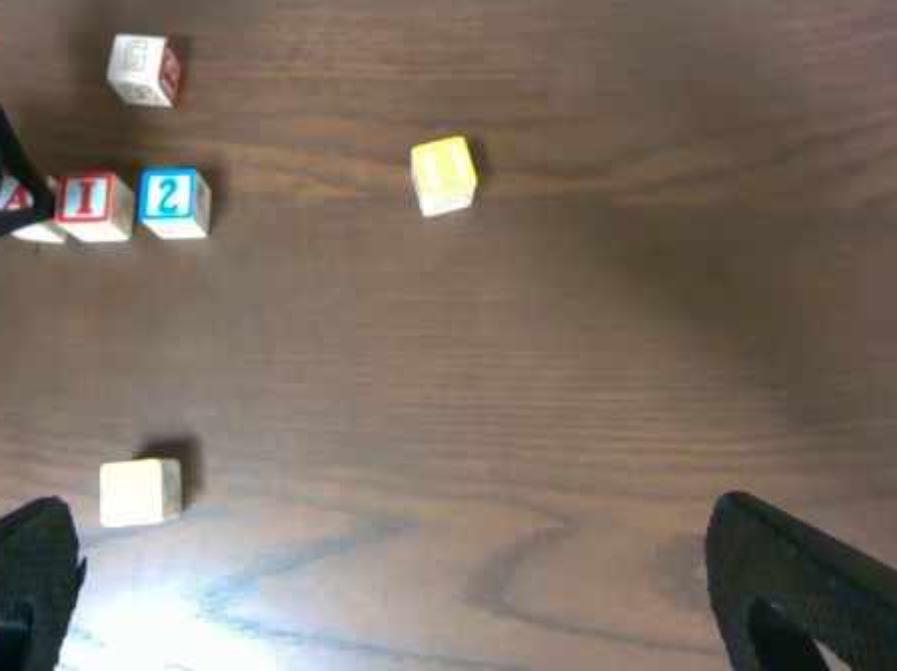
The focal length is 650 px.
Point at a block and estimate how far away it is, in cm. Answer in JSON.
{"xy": [442, 170], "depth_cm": 35.1}
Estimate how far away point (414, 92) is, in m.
0.395
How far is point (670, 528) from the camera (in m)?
0.331
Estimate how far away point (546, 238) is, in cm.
37.0
